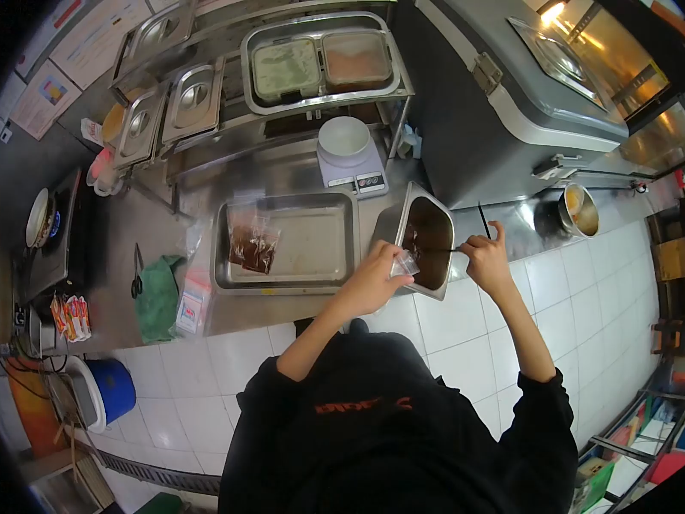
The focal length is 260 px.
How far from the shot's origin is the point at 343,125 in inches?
20.76

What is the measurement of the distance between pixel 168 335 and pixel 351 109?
2.336ft

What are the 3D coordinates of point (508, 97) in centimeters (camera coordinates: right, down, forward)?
(19.3, -19.7, 22.8)

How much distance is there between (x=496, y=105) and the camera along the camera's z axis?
0.253 meters

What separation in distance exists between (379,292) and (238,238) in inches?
13.97

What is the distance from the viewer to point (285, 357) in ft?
1.120

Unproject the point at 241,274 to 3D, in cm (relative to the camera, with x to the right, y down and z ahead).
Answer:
(-22.0, 3.7, 54.6)

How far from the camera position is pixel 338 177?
56.4 cm

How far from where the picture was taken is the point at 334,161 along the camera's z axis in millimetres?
567

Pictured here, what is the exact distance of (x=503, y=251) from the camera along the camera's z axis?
0.361 meters

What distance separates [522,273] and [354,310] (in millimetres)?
1574

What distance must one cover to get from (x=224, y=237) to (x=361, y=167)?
1.107 ft

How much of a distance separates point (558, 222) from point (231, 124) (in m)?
0.882

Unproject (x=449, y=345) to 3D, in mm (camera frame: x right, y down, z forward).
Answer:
(578, 483, 1302)

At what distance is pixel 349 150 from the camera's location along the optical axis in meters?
0.551

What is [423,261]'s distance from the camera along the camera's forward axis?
52.1 cm

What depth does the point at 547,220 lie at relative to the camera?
1.976 feet
